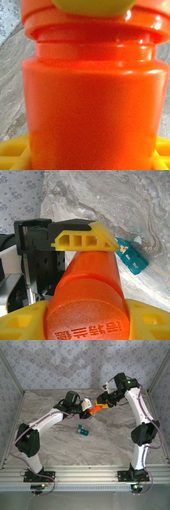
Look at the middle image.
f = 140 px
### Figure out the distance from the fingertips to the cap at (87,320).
21 millimetres.

